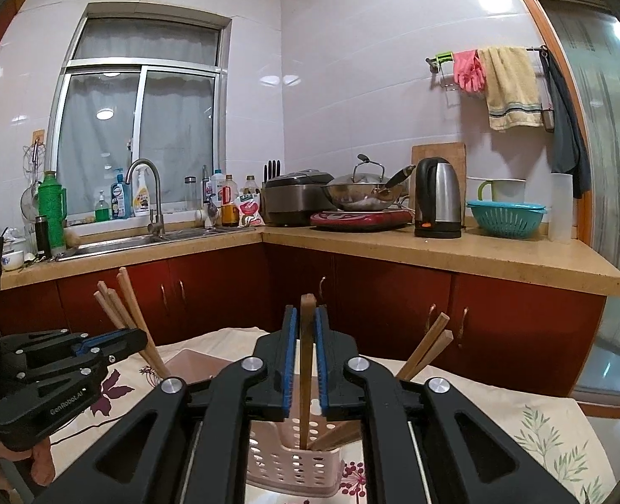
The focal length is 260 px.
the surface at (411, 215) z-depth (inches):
38.2
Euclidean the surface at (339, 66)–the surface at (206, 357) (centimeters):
157.9
